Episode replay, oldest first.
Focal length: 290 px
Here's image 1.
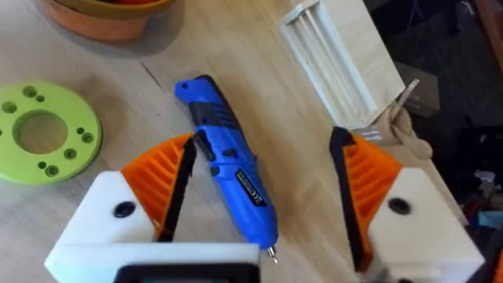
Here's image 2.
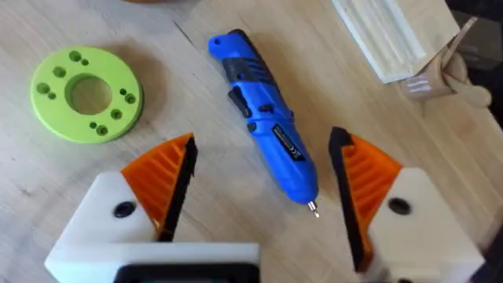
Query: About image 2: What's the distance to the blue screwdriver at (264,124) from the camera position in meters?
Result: Roughly 0.300 m.
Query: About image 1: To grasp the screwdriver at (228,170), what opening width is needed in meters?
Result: Somewhere near 0.052 m.
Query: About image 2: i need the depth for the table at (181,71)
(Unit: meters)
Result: That's 0.309 m.
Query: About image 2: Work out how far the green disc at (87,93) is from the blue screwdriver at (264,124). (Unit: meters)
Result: Looks like 0.173 m.
